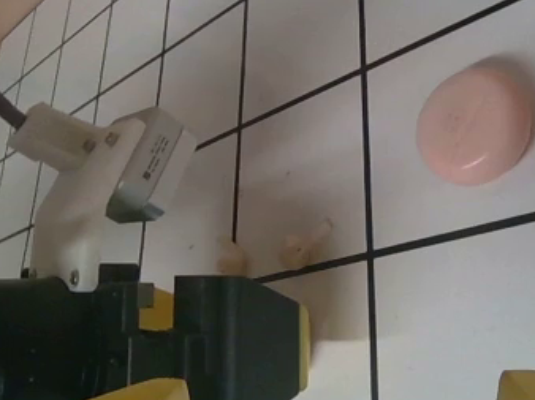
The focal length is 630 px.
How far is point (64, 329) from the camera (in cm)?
21.6
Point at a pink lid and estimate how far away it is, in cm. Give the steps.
Location: (474, 132)
Opposite edges: (431, 170), (519, 83)
Size in pixels = √((519 - 431)² + (170 - 83)²) = 124 px
True size ≈ 4.9 cm
Depth = focal length · true size / size in pixels = 630 · 4.9 / 124 = 24.9 cm
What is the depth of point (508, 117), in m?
0.242
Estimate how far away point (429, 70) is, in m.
0.298
